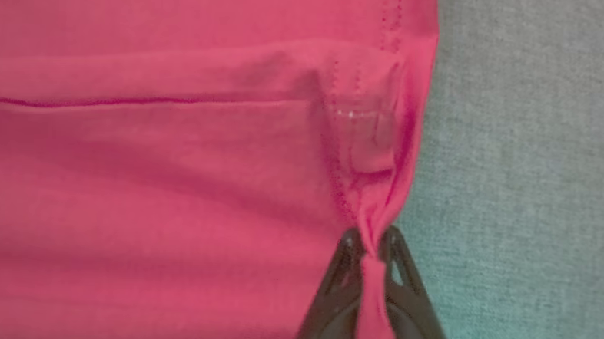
Of the point at (320, 329) and the point at (546, 163), the camera is farther from the point at (546, 163).
The jersey at (142, 169) lies at a distance from the point at (210, 175) of about 0.7 inches.
In this image, the depth of the jersey at (142, 169) is roughly 4.3 inches.
Between the point at (131, 184) and the point at (320, 329), the distance is 2.7 inches.
The real-world distance between the point at (72, 183) and the point at (223, 172) is approximately 1.5 inches.
Measured point to point, the point at (26, 235) and the point at (546, 163) are 6.0 inches apart.
